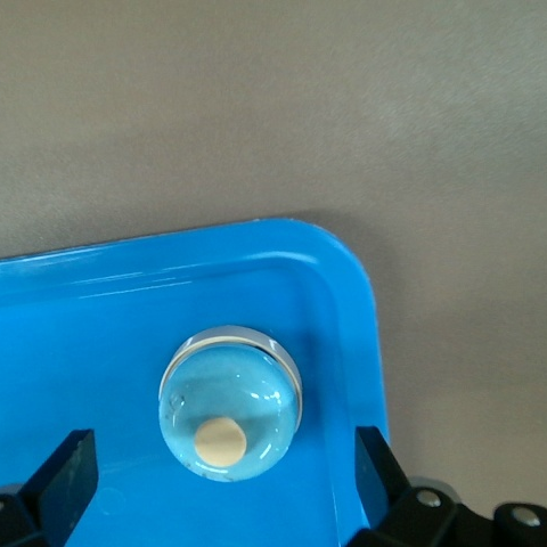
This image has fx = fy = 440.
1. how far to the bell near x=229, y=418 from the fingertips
6 mm
